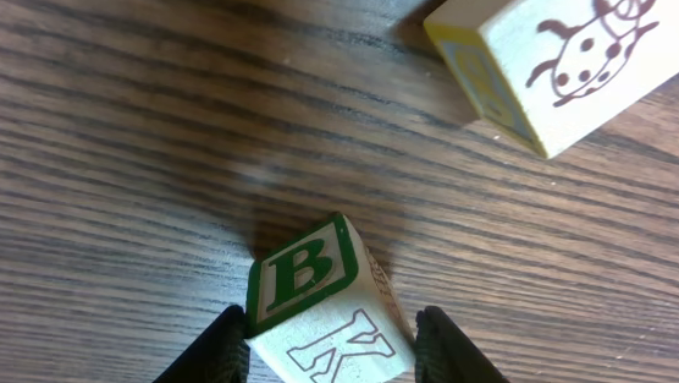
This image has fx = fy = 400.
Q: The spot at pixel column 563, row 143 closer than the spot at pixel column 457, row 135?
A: Yes.
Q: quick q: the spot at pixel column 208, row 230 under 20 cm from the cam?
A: Yes.
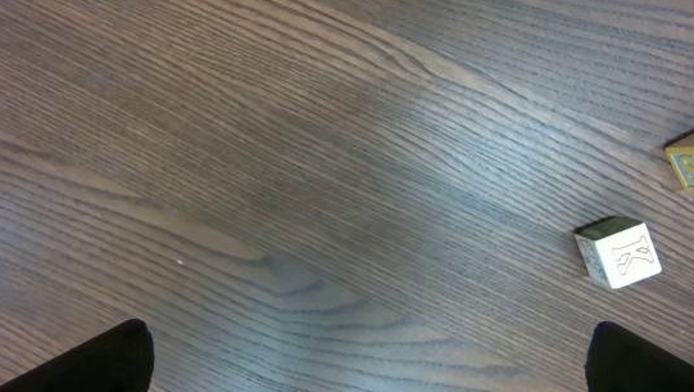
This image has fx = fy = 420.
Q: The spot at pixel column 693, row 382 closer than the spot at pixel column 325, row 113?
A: Yes.
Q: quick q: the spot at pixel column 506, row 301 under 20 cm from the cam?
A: No.
